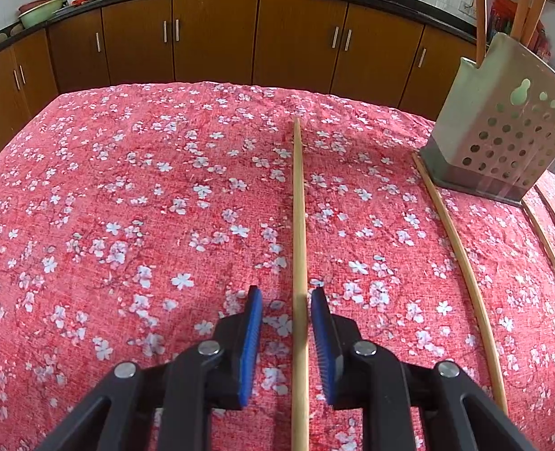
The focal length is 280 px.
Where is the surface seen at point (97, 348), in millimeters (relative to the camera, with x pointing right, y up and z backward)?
(-87, -58, -103)

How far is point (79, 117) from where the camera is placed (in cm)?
23.2

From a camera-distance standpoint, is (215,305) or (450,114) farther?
(450,114)

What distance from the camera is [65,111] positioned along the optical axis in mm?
242

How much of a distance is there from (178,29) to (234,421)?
1.368 m

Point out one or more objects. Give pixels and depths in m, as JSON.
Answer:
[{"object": "paler chopstick", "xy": [297, 215], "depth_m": 0.165}]

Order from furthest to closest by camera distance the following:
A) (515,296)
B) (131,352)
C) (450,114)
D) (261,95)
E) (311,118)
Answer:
1. (261,95)
2. (311,118)
3. (450,114)
4. (515,296)
5. (131,352)

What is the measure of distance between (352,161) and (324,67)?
1161mm

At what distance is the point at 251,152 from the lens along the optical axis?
20.7 cm

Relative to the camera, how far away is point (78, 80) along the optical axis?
1.068 m

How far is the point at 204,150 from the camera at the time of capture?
20.4 cm

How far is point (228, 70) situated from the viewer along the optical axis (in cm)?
114.6

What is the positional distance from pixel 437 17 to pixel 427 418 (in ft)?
6.967

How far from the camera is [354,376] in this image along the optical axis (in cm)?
6.5

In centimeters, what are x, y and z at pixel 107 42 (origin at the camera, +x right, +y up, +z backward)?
(-84.3, 89.6, -94.4)

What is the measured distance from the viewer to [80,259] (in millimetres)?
132

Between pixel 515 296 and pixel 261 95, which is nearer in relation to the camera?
pixel 515 296
